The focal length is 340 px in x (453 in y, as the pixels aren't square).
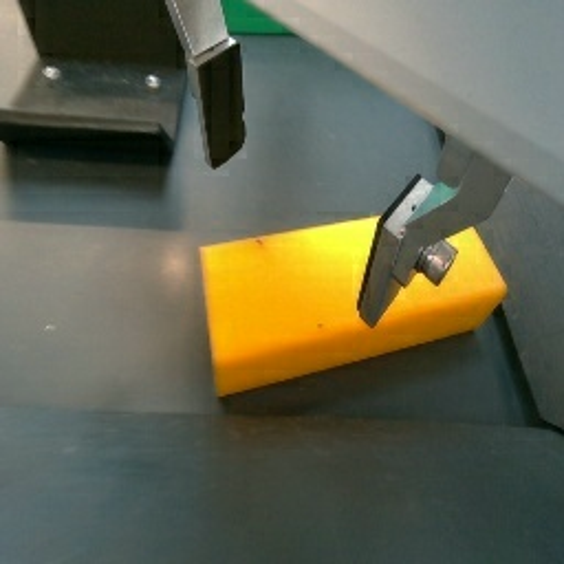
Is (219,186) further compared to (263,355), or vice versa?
(219,186)

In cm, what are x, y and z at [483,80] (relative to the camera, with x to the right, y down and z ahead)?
(3.7, -2.7, 6.1)

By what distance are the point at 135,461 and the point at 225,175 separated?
0.512 feet

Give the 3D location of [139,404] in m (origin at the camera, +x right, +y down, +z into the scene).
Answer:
(-0.066, 0.044, 0.166)

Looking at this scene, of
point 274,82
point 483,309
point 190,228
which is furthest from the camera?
point 274,82

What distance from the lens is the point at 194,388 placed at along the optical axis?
17.1 centimetres

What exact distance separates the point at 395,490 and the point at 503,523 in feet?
0.11

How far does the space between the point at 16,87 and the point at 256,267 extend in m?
0.24

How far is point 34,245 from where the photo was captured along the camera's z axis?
0.20 metres

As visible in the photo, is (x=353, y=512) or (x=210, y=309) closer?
(x=353, y=512)

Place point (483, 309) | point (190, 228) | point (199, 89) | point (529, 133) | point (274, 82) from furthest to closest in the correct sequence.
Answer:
point (274, 82)
point (190, 228)
point (483, 309)
point (199, 89)
point (529, 133)

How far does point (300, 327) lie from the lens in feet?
0.51

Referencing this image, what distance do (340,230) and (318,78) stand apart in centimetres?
16.5

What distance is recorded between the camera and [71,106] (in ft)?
0.81

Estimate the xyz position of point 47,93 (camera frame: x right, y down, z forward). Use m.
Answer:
(-0.169, -0.105, 0.252)

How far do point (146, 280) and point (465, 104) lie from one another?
0.17 metres

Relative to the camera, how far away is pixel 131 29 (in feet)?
0.85

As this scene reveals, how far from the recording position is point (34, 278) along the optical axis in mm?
191

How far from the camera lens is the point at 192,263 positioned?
20.4 centimetres

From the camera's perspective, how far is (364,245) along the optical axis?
17.9 centimetres

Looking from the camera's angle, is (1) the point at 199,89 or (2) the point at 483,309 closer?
(1) the point at 199,89

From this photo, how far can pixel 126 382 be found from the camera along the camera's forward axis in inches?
6.69

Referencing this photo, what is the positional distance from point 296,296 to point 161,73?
0.20 meters
